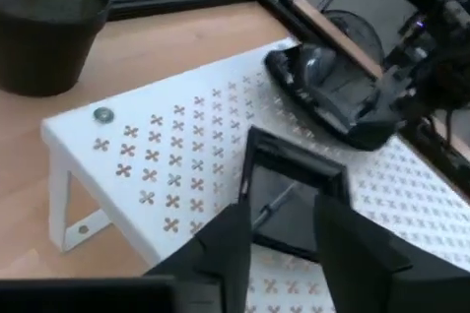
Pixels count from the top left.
To be aimed dead at the black plant pot seen at <26, 30>, I should move in my camera view up.
The TCP must translate sideways to align with the rounded black plate seen at <326, 89>, by 4 centimeters right.
The side-to-side move that centers the gripper on the small square black plate seen at <292, 192> is 1 centimeter right.
Measured in the wrist cam image, the rounded black plate seen at <326, 89>'s vertical distance from the end effector's aim line is 2 centimeters up.
Projected onto the approach axis, the distance from the fingertips to the rounded black plate seen at <326, 89> comes to 12 centimeters.
Relative to the jaws, the side-to-side position of the black plant pot seen at <26, 30> is 17 centimeters left.
The approach depth from the fingertips to the black plant pot seen at <26, 30> is about 14 centimeters.
